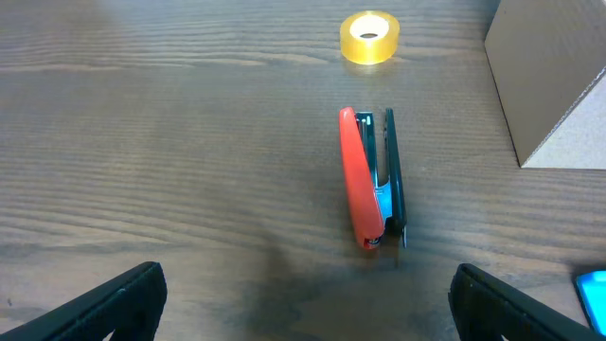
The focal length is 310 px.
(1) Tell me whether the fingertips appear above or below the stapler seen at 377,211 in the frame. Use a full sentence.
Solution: The fingertips appear below the stapler seen at 377,211 in the frame.
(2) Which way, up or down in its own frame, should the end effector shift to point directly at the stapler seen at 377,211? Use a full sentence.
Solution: For pointing at the stapler seen at 377,211, the required vertical shift in the end effector's frame is down.
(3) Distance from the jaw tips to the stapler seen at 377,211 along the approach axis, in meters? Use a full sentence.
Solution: Counting only the direction the gripper points, the stapler seen at 377,211 is ahead of the jaw tips by 0.078 meters.
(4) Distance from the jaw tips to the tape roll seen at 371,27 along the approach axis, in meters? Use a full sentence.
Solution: Counting only the direction the gripper points, the tape roll seen at 371,27 is ahead of the jaw tips by 0.235 meters.
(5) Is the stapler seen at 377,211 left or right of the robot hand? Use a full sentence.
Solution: The lateral correction needed for the stapler seen at 377,211 is to the right.
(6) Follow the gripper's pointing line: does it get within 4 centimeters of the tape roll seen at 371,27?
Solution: No
